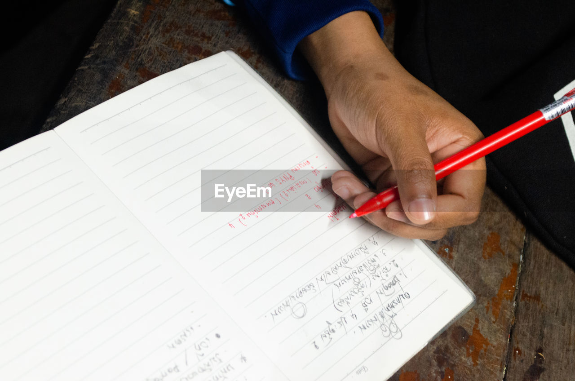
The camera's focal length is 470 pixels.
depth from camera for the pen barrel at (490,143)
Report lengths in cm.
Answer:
Maybe 20.3 centimeters.
